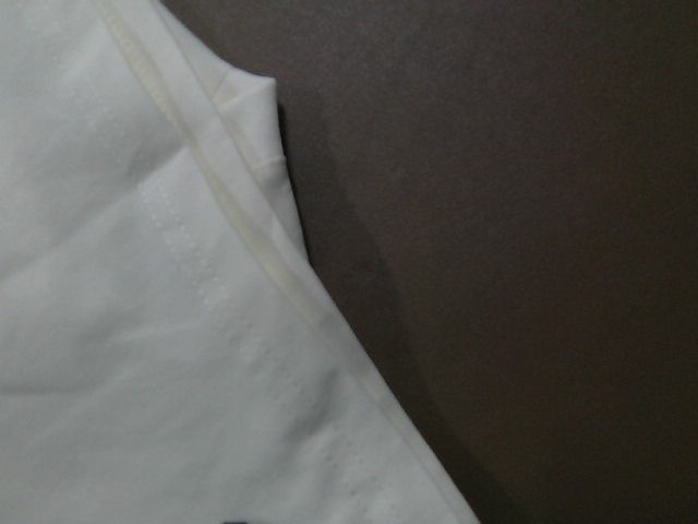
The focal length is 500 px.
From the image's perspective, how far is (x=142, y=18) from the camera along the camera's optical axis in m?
0.15

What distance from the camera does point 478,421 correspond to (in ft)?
0.45

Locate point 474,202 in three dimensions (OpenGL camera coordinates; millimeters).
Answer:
(35, 16, -141)

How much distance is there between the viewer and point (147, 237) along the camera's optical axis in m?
0.14

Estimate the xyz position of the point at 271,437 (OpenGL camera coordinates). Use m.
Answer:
(-0.022, -0.049, -0.139)

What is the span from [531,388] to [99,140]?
142 mm

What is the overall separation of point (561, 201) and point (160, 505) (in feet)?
0.46

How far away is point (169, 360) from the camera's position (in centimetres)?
14.3

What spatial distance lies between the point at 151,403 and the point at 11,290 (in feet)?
0.18

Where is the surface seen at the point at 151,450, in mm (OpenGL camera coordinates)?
(-57, -54, -143)

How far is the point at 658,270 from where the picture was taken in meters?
0.14

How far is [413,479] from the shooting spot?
0.439 ft

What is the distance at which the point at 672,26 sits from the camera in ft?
0.45

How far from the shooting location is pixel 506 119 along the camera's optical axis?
141mm

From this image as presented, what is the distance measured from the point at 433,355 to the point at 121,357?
0.09 m

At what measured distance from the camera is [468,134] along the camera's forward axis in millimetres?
142

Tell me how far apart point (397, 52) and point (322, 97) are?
0.03 m

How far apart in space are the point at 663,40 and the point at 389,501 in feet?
0.48
